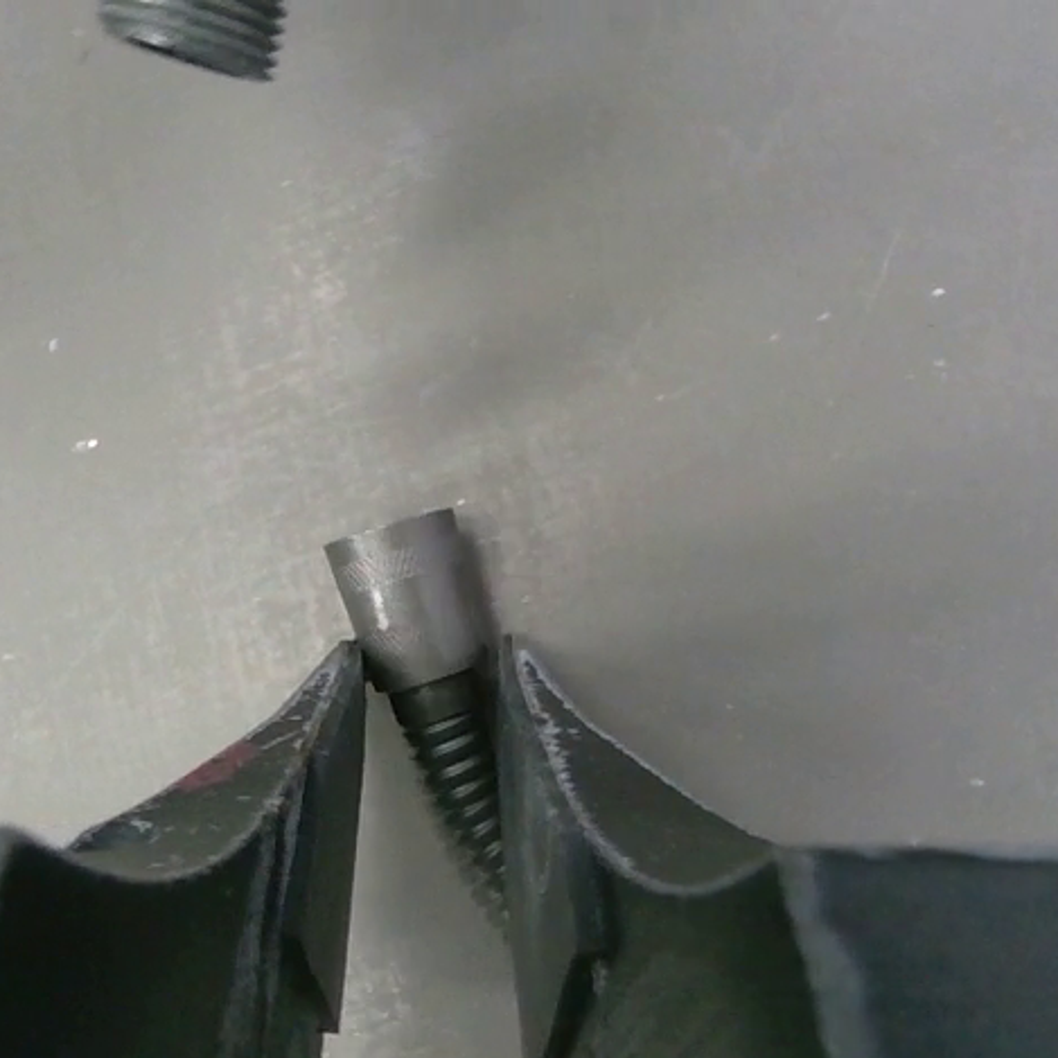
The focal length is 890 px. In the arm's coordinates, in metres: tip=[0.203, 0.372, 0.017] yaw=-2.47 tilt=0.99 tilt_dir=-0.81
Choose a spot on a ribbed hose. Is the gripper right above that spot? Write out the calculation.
Ribbed hose: pixel (456, 779)
Going straight down, the gripper lands at: (433, 668)
Offset right in the image ≈ 0.005 m
Offset up in the image ≈ -0.018 m
Image right, in the arm's axes = (cos(yaw), sin(yaw)) = (cos(-2.47), sin(-2.47)) = (-0.783, -0.622)
Image up, in the arm's axes = (-sin(yaw), cos(yaw)) = (0.622, -0.783)
Move = offset right × image right + offset up × image up = 0.005 × (-0.783, -0.622) + (-0.018) × (0.622, -0.783) = (-0.015, 0.011) m
Target = tip + move = (0.203, 0.372) + (-0.015, 0.011) = (0.188, 0.383) m
Distance to move = √((-0.015)² + 0.011²) = 0.019 m
Lined up (within 0.02 m)? 0.019 < 0.02, so yes
